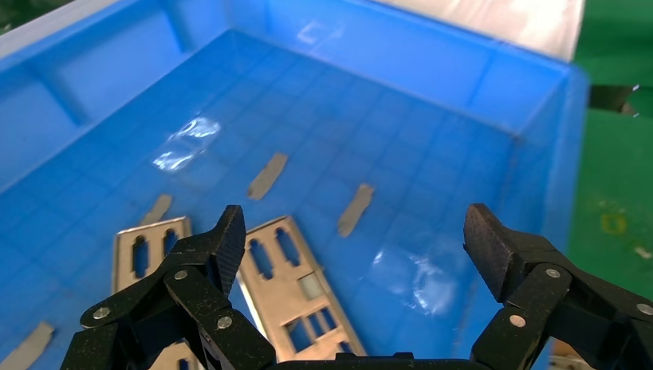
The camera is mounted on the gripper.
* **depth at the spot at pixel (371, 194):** 265 millimeters
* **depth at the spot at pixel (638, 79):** 1059 millimeters
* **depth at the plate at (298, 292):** 213 millimeters
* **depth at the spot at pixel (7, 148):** 245 millimeters
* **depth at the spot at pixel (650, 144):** 632 millimeters
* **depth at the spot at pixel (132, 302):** 96 millimeters
